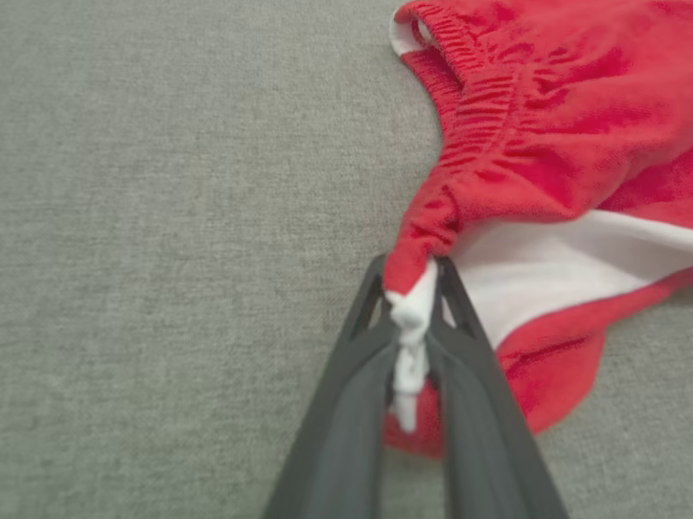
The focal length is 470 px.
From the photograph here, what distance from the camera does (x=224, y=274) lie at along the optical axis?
137 mm

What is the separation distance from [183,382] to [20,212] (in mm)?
74

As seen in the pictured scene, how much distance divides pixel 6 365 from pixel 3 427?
0.048ft

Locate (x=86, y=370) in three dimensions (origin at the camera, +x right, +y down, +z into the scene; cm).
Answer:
(-6.0, 2.6, 12.1)

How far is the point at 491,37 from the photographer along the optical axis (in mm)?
186

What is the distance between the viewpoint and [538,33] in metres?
0.174

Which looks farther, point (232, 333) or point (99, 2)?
point (99, 2)

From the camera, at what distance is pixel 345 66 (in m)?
0.204

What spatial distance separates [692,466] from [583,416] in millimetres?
32

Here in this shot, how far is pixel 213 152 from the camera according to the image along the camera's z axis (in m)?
0.165

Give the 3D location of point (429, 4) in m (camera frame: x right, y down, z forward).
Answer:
(0.035, -0.109, 0.192)

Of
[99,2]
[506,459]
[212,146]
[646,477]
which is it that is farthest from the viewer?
[99,2]

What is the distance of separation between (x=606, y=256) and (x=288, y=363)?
9.6cm

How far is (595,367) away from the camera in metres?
0.123

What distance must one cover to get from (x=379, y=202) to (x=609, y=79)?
83mm

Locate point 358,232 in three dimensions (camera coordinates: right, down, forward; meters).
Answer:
(0.004, -0.008, 0.147)

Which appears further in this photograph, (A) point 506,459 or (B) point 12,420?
(B) point 12,420

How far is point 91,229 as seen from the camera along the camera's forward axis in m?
0.144

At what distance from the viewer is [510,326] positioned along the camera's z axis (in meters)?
0.119

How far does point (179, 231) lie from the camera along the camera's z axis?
0.144 m

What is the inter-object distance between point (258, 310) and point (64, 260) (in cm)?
5.4

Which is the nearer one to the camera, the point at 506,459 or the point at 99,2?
the point at 506,459

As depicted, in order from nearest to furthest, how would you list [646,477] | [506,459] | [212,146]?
1. [506,459]
2. [646,477]
3. [212,146]
